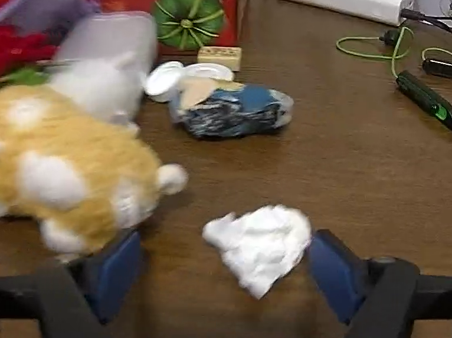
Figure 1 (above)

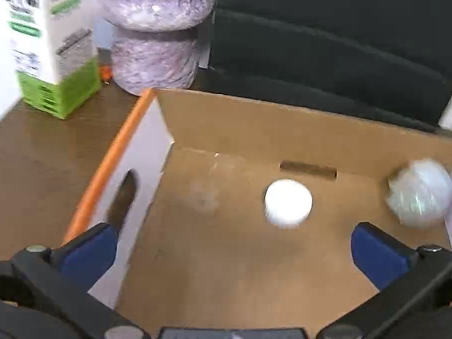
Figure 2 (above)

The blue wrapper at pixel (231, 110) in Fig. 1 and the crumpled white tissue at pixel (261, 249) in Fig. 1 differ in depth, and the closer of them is the crumpled white tissue.
